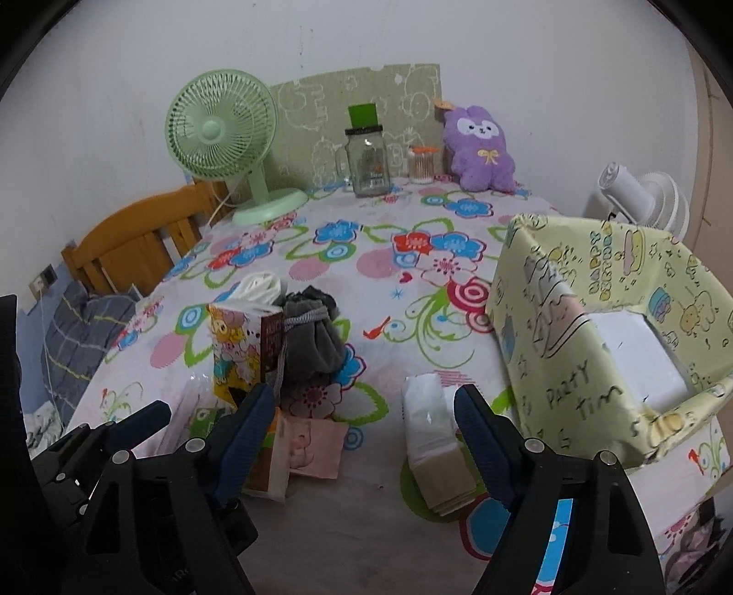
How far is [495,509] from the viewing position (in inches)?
4.69

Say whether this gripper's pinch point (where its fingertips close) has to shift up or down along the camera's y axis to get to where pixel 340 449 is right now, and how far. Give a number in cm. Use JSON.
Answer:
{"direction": "down", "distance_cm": 4.8}

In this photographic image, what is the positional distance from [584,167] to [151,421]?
38.45 inches

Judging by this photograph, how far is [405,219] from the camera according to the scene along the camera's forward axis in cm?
41.6

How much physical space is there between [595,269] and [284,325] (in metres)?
0.242

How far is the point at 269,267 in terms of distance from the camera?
1.182 ft

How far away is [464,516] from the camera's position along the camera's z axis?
0.121 metres

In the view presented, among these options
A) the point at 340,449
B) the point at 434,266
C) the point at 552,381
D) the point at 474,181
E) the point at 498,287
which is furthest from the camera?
the point at 474,181

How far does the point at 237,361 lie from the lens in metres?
0.173

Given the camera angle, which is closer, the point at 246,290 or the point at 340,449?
the point at 340,449

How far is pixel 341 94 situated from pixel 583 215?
75.1cm

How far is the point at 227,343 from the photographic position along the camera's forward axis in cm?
17.0

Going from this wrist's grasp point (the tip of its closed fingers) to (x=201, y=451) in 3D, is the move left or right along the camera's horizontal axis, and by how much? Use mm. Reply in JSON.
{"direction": "left", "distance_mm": 49}

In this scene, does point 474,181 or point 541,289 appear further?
point 474,181

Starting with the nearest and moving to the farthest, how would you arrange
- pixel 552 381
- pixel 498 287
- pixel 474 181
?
1. pixel 552 381
2. pixel 498 287
3. pixel 474 181

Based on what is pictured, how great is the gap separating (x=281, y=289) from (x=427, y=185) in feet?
1.479

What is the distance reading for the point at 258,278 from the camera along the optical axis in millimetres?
221

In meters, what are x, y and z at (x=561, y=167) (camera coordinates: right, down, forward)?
(0.531, -0.395, 0.546)

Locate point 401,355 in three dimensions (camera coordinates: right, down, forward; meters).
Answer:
(0.029, 0.033, 0.219)

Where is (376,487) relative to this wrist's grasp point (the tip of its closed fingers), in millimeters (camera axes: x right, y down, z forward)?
(6, 66, 15)

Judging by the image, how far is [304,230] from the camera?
43.9cm

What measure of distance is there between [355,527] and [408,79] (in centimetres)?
73.0

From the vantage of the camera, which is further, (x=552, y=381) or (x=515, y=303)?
(x=515, y=303)

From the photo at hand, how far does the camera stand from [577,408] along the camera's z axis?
3.33 inches

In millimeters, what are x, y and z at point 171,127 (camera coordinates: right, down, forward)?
(-348, -335, 335)

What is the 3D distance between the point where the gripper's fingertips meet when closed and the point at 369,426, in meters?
0.061

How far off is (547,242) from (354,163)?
0.414 m
